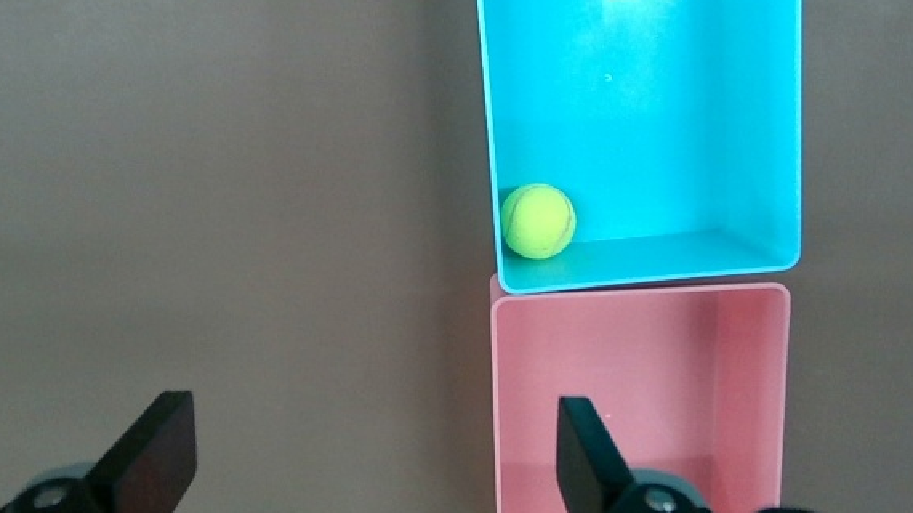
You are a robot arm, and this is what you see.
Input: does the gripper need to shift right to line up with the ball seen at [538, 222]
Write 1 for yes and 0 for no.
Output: 1
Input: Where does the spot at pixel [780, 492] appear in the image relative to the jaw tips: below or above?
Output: below
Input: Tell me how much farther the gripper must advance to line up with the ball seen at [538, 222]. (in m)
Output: 0.368
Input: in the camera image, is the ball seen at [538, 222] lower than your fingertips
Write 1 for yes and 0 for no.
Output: 0
